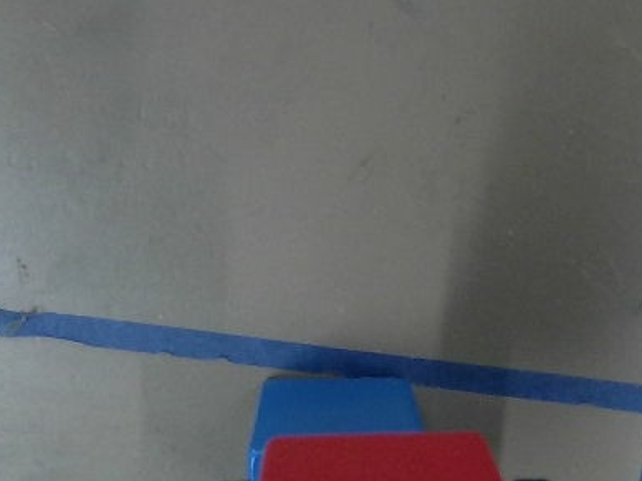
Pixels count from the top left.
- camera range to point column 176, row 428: 0.256m
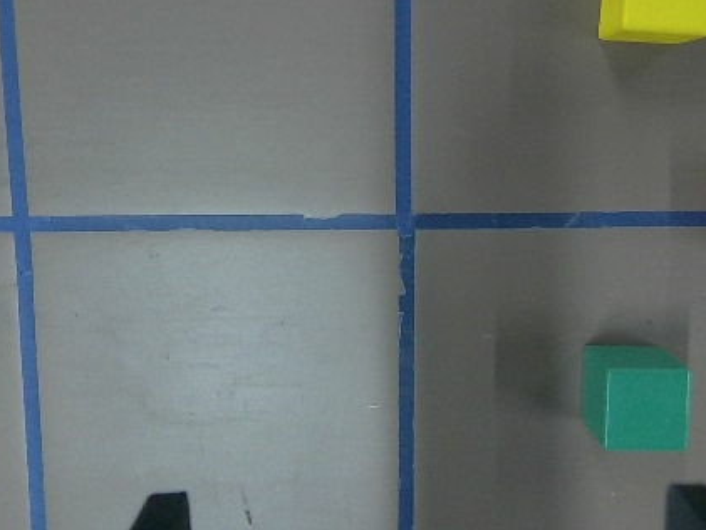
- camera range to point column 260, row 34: 0.461m
